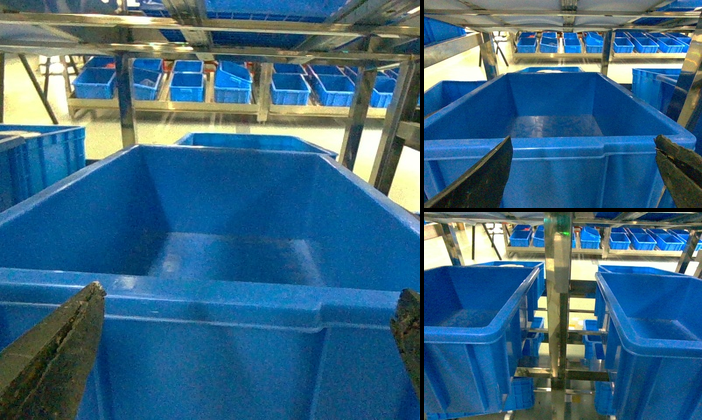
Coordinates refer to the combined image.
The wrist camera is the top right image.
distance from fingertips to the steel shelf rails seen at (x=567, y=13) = 44.1 cm
